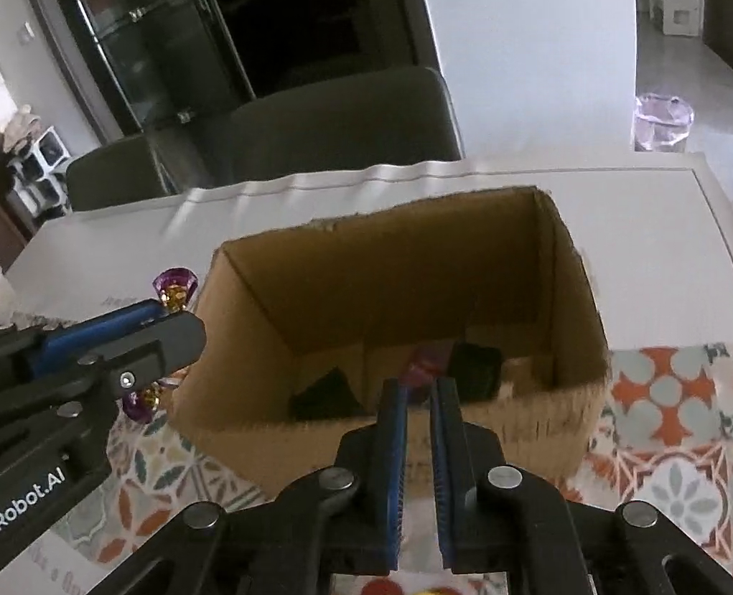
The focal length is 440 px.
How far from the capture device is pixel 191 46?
4.572ft

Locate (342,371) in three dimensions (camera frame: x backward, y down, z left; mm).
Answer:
(-379, 64, 22)

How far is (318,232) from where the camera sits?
298 millimetres

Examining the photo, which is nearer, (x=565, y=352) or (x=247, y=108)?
(x=565, y=352)

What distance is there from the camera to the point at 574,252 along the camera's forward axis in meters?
0.214

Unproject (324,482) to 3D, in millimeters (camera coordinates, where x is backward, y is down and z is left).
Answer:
(-79, 35, 9)

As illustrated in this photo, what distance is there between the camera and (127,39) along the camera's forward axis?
1.404 m

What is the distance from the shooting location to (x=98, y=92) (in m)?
1.581

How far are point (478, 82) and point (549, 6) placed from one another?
0.324m

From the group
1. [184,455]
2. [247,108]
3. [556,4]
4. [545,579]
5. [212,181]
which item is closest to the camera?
[545,579]

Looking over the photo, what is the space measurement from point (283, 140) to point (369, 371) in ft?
1.409

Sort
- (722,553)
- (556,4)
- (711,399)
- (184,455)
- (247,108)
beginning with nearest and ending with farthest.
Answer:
(722,553)
(711,399)
(184,455)
(247,108)
(556,4)

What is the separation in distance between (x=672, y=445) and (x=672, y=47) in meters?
3.207

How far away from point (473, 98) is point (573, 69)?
32.4cm

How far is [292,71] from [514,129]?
0.871 metres

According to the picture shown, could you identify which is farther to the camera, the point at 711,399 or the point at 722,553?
the point at 711,399

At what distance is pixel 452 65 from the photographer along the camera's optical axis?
3.776 ft

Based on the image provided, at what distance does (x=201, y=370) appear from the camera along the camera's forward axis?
0.267 meters

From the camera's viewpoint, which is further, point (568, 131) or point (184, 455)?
point (568, 131)

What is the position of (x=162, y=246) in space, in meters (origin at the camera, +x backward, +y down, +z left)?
(-0.647, -0.076, 0.325)

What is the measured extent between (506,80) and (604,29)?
1.120 ft

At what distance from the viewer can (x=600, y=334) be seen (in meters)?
0.180

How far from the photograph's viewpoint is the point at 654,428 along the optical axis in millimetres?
273
